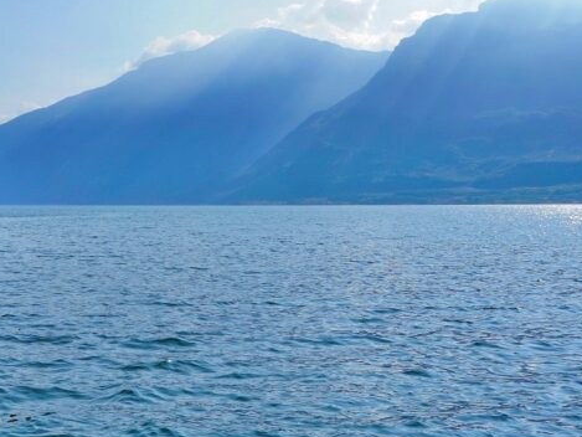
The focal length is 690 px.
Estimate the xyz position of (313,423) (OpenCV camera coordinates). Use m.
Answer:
(0.37, 4.18, 14.99)

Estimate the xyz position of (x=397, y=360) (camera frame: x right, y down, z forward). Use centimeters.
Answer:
(294, 401, 2107)

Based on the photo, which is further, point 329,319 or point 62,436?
point 329,319

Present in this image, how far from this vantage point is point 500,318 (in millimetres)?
28765

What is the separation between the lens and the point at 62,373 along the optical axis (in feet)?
58.6

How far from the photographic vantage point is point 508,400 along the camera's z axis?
17350 mm

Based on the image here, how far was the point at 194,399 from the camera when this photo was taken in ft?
53.0

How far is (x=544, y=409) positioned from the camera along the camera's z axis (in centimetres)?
1685

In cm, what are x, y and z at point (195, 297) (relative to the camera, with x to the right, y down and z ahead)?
(-457, 361, 3235)

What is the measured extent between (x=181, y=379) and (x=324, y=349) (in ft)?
18.8

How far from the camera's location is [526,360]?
2158 cm

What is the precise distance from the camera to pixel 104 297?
31.6 meters

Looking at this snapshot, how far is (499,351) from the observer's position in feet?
74.1

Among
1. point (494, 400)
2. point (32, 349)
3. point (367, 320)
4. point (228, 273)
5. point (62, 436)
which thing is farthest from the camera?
point (228, 273)

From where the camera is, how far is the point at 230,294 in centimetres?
3360

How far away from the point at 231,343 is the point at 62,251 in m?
39.2

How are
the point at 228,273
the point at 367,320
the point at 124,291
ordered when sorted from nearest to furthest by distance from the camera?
1. the point at 367,320
2. the point at 124,291
3. the point at 228,273

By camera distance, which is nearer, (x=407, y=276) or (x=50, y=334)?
(x=50, y=334)

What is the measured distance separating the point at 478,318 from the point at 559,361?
6.91 m

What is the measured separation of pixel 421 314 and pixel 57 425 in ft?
59.7

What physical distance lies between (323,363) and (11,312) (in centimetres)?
1353

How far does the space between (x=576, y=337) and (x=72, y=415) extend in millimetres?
17955

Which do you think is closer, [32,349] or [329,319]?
[32,349]
